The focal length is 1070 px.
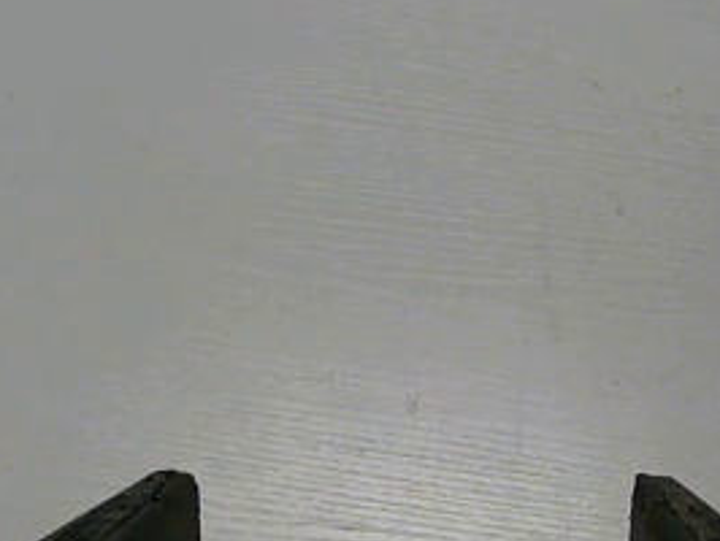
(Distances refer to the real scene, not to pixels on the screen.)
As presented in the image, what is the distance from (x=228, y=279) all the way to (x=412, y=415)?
8.7cm

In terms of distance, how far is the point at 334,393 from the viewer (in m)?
0.394

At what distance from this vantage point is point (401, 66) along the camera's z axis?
0.454 metres

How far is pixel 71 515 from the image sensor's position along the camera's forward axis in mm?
371

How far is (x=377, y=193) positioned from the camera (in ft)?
1.407

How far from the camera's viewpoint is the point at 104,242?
41.3 centimetres

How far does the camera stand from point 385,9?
0.465 metres

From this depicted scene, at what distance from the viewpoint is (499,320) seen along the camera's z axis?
0.410m

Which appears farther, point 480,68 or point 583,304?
point 480,68

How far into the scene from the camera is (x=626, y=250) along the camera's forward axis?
0.426 metres

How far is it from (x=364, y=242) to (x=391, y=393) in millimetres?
63

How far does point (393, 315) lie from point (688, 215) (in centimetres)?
13.2

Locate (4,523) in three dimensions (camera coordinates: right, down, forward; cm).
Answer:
(-12.2, 8.7, 36.8)

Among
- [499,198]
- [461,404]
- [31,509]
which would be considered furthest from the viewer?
[499,198]

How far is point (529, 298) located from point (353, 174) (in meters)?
0.086

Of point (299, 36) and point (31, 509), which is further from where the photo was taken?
point (299, 36)

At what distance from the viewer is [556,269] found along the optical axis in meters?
0.420

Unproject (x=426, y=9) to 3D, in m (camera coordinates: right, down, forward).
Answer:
(0.029, -0.111, 0.467)

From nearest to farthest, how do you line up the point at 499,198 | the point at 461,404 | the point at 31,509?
the point at 31,509, the point at 461,404, the point at 499,198

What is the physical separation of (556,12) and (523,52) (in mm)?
27

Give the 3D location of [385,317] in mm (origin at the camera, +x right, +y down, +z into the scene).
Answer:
(10, 18, 407)

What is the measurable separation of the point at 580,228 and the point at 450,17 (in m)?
0.110
